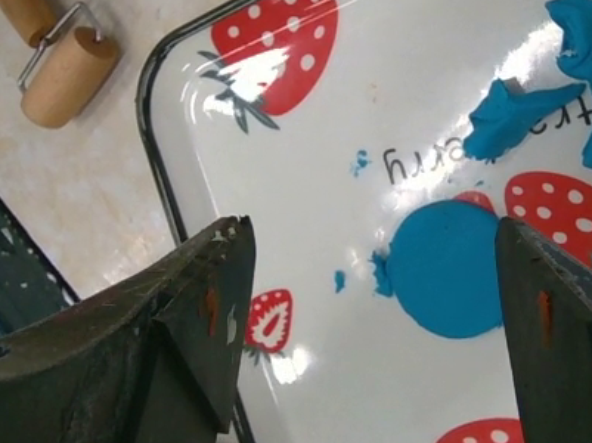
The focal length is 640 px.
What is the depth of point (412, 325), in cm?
30.3
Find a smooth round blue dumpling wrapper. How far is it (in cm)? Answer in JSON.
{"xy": [440, 262], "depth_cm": 29.2}
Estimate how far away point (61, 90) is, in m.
0.35
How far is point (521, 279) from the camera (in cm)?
12.2
